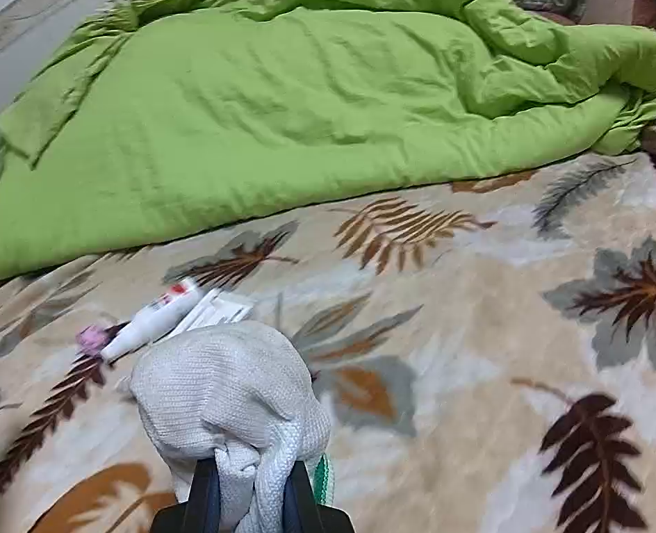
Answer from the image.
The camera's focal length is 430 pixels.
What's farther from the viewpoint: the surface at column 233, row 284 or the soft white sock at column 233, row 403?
the surface at column 233, row 284
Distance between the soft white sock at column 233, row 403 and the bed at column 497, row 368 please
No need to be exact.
7 in
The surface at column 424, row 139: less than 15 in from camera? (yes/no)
no
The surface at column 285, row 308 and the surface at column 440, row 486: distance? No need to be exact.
7 in
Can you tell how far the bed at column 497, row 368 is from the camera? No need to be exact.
9 in
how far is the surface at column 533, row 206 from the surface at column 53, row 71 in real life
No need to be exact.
30 in
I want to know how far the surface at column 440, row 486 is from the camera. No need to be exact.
7 in
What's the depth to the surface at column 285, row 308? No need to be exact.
13 in
